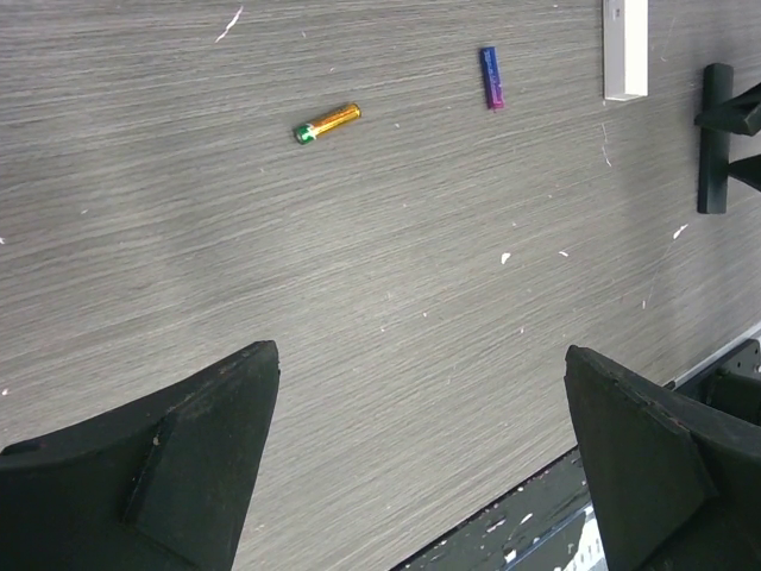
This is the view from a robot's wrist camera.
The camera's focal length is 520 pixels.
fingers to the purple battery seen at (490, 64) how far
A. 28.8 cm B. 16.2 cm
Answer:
A. 28.8 cm
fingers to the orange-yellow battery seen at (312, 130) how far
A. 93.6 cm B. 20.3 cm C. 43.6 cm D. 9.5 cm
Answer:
B. 20.3 cm
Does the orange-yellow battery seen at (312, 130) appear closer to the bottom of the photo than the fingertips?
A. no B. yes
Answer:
A. no
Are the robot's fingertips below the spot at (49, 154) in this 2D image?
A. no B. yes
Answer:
B. yes
